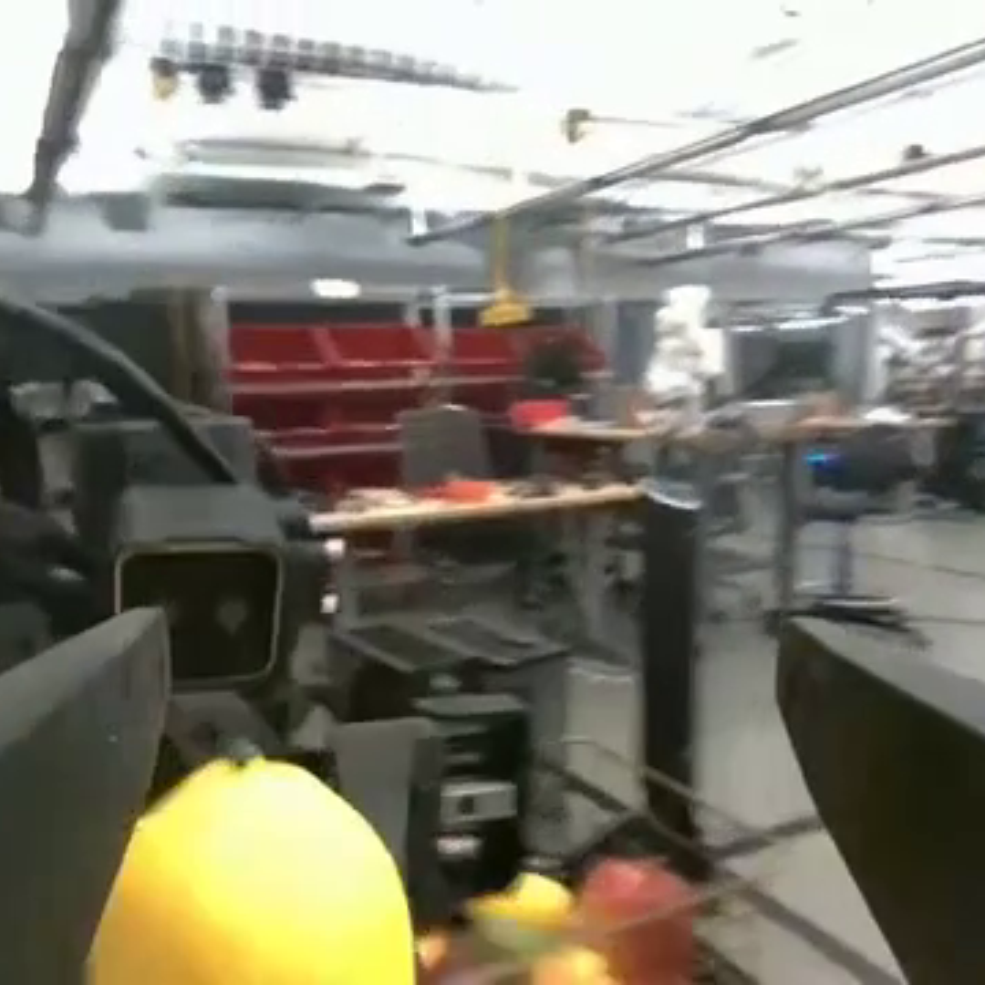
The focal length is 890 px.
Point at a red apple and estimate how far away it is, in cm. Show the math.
Pixel: (638, 901)
Opposite edges: (584, 922), (690, 922)
Size in the image = 690 − 584 = 106 px
Actual size ≈ 6.8 cm
Distance = focal length × actual size ÷ size in the image = 890 × 6.8 ÷ 106 = 57.1 cm
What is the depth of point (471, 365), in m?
4.840
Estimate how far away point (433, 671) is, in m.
2.278
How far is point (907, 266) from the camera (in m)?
5.402
